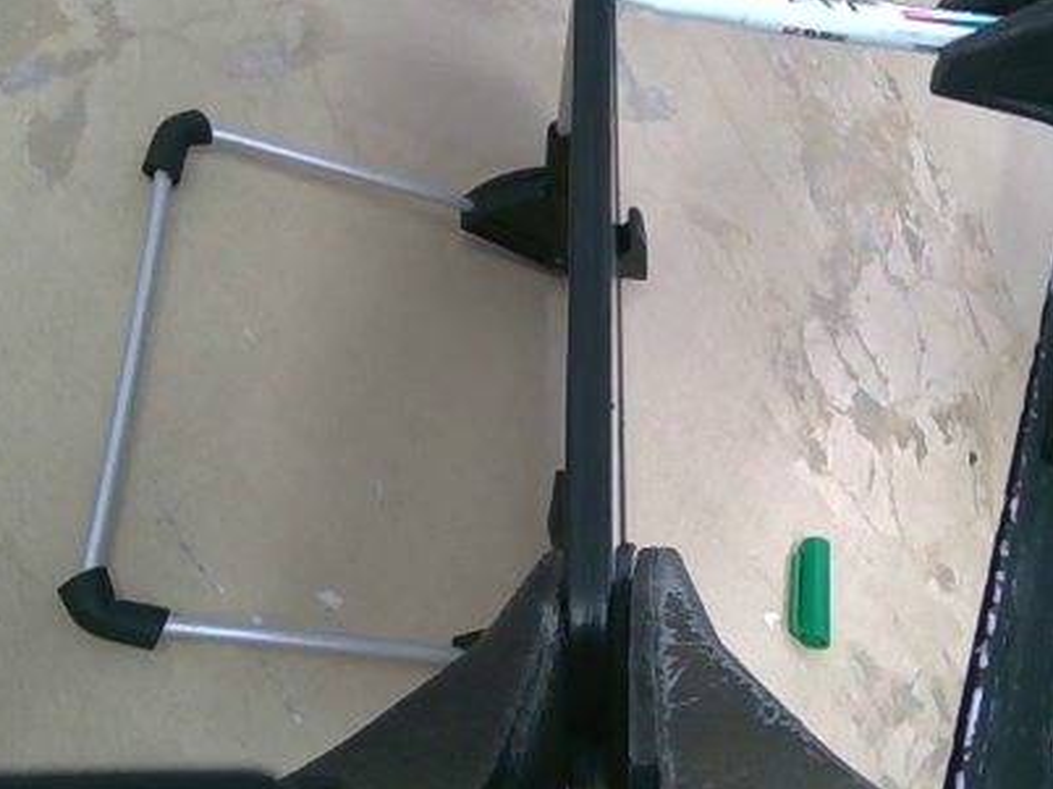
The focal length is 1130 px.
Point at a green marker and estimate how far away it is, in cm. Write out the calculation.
Position in the image: (810, 564)
Opposite edges: (809, 538), (809, 646)
Size in the image = 646 - 538 = 108 px
Physical size ≈ 4.1 cm
Distance from the camera = focal length · physical size / size in the image = 1130 · 4.1 / 108 = 42.9 cm
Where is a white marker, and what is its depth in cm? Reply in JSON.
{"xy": [802, 14], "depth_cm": 25.6}
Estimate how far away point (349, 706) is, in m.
0.298
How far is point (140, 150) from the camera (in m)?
0.330
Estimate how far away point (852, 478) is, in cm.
47.1
